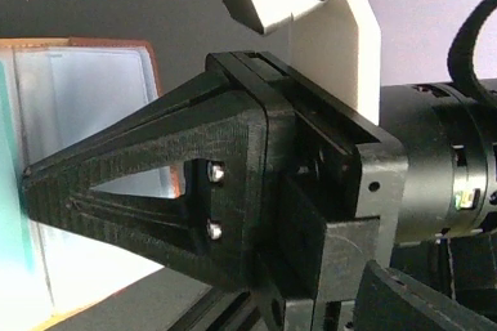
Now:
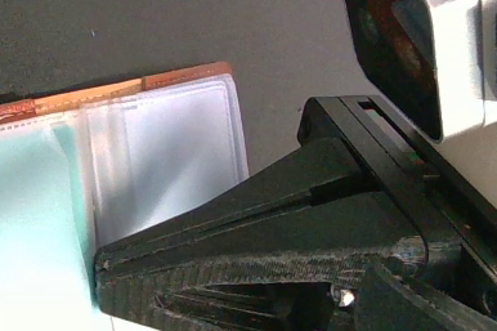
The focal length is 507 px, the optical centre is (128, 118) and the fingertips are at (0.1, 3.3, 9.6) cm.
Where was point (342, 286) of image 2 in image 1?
[211, 160]
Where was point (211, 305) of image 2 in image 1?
[125, 215]
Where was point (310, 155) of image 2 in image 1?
[197, 82]
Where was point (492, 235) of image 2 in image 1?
[325, 109]
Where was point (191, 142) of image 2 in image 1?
[109, 93]
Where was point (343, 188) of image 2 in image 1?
[213, 93]
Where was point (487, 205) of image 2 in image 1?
[319, 89]
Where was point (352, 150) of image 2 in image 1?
[227, 73]
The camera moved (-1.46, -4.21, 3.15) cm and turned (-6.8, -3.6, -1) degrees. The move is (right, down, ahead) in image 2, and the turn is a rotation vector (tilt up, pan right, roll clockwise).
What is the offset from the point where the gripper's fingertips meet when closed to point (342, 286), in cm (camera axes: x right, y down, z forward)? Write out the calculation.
Same point in image 1: (211, 160)
Lens distortion: small
With the camera's turn undone = (211, 160) rotated by (6.8, 3.6, 1) degrees = (244, 102)
Disparity in y = 102 - 286 = -184 px
Pixels from centre = 102 - 118 = -16 px
Depth = (focal length × move down - pixels from centre × move ahead) / disparity = (507 × (-4.21) - (-16) × 3.15) / (-184) = (-2134.47 - (-50.4)) / (-184) = -2084.07 / (-184) = 11.3 cm
Right of the camera = (x - centre x) × depth / focal length = (342 - 128) × 11.3 / 507 = 4.8 cm
Down from the camera = (y - centre y) × depth / focal length = (286 - 118) × 11.3 / 507 = 3.7 cm
Offset = (right, down, depth) - fingertips = (4.8, 3.7, 11.3) - (0.1, 3.3, 9.6) = (4.7, 0.4, 1.7) cm
Would closing now pinch that exact spot? maybe
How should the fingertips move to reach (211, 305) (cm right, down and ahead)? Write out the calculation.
Same point in image 1: (125, 215)
Lens distortion: small
With the camera's turn undone = (125, 215) rotated by (6.8, 3.6, 1) degrees = (156, 154)
Disparity in y = 154 - 305 = -151 px
Pixels from centre = 154 - 118 = 36 px
Depth = (focal length × move down - pixels from centre × move ahead) / disparity = (507 × (-4.21) - 36 × 3.15) / (-151) = (-2134.47 - 113.4) / (-151) = -2247.87 / (-151) = 14.9 cm
Right of the camera = (x - centre x) × depth / focal length = (211 - 128) × 14.9 / 507 = 2.4 cm
Down from the camera = (y - centre y) × depth / focal length = (305 - 118) × 14.9 / 507 = 5.5 cm
Offset = (right, down, depth) - fingertips = (2.4, 5.5, 14.9) - (0.1, 3.3, 9.6) = (2.3, 2.2, 5.3) cm
Would closing now pinch that exact spot? no
